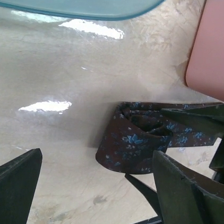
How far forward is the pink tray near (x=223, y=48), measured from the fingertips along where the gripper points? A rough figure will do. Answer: Around 133 millimeters.
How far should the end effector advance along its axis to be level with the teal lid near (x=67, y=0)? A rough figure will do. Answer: Around 45 millimeters.
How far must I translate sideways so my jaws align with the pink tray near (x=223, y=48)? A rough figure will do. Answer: Right 141 millimeters.
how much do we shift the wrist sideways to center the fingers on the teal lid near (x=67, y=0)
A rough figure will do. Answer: Left 14 millimeters.
